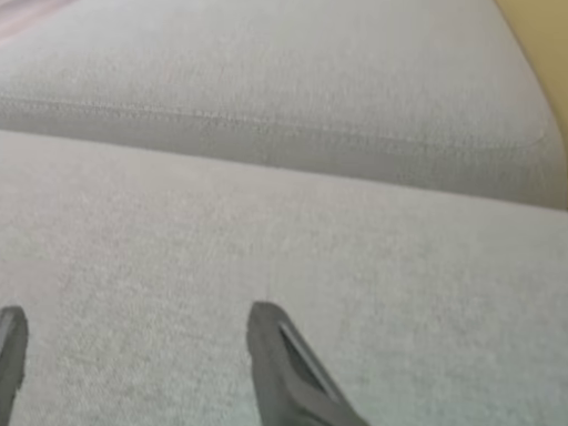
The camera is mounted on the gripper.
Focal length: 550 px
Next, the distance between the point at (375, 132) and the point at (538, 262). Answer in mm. My estimate is 225 millimeters.
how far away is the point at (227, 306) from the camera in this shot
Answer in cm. 18 centimeters from the camera.
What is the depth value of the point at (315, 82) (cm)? That's 48 centimeters.
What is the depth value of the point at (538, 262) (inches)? 10 inches from the camera.
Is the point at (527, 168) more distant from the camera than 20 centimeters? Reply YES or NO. YES
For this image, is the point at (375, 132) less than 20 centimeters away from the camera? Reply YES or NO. NO
